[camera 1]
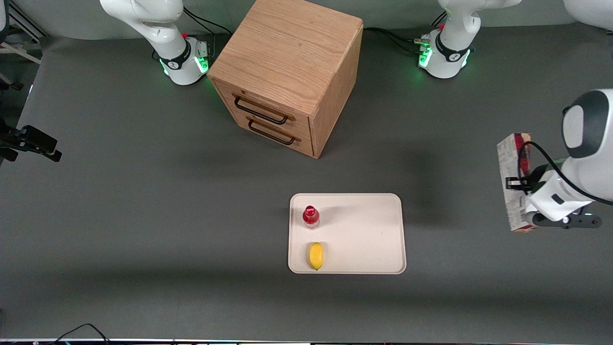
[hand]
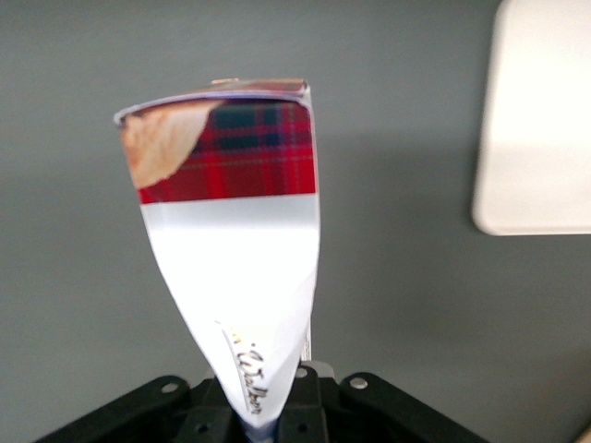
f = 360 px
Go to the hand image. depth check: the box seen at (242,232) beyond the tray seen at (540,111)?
No.

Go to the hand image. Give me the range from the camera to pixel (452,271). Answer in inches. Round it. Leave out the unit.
18

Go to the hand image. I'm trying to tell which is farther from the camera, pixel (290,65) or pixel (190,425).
pixel (290,65)

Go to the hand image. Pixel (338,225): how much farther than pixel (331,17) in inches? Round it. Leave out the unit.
3

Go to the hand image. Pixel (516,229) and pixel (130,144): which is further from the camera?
pixel (516,229)

